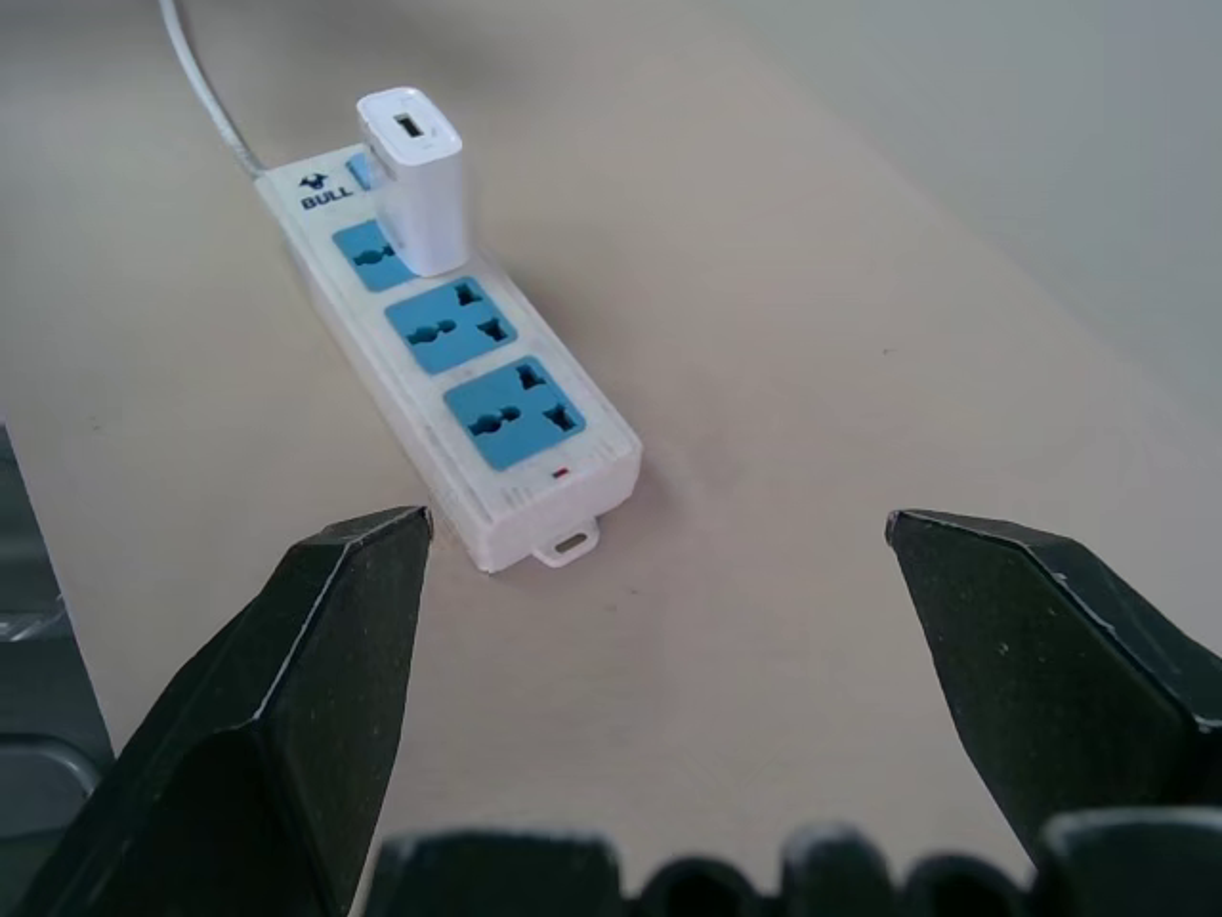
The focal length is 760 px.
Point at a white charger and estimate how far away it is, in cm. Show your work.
Location: (413, 142)
Edges: (403, 88), (434, 275)
Size in pixels = √((434 - 403)² + (275 - 88)²) = 190 px
Actual size ≈ 5.9 cm
Depth = focal length · actual size / size in pixels = 760 · 5.9 / 190 = 23.6 cm
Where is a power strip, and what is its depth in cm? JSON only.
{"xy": [516, 440], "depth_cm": 22.8}
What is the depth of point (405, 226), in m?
0.244
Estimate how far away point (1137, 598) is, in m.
0.068
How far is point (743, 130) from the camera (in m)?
0.383
